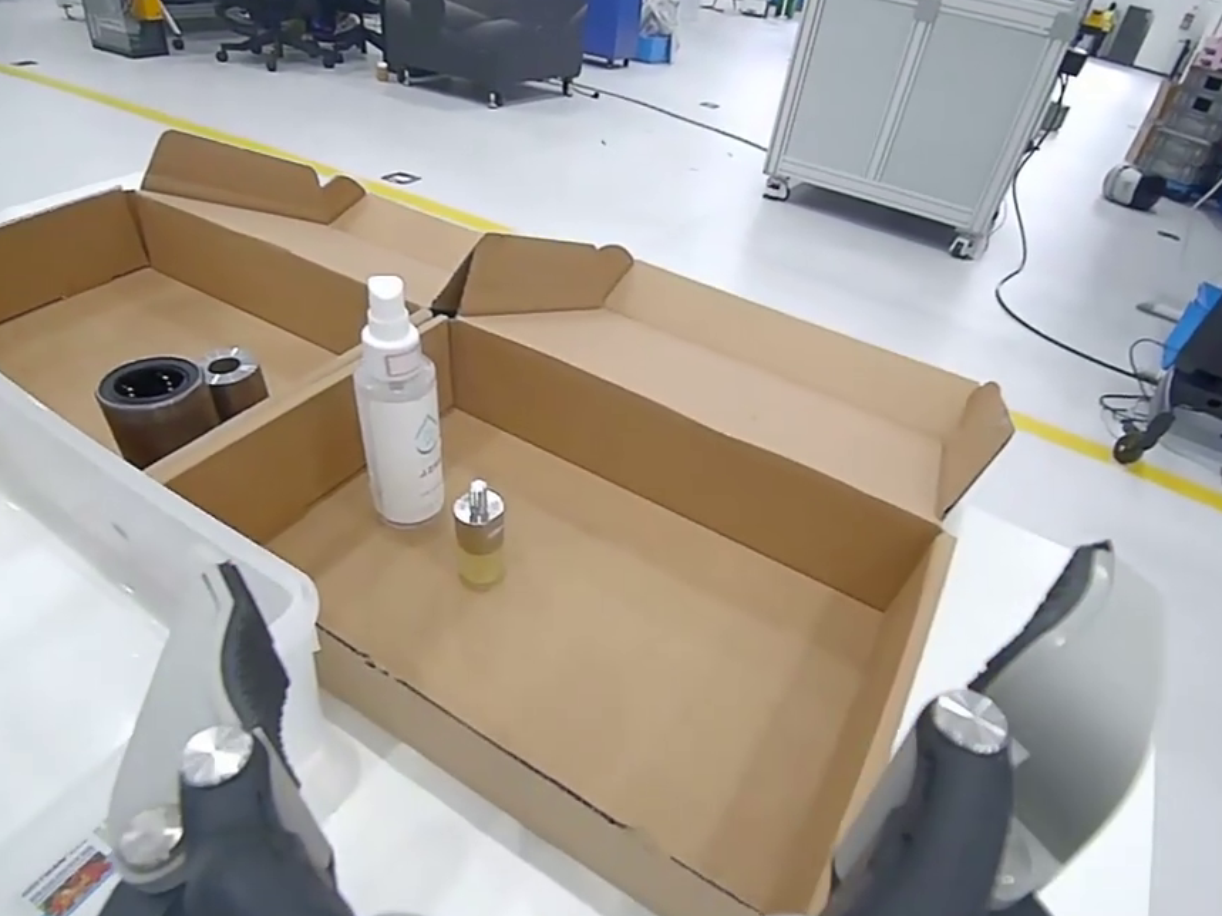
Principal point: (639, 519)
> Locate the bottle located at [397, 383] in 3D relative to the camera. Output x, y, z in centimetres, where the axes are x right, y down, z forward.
(-10.7, -6.4, 32.4)
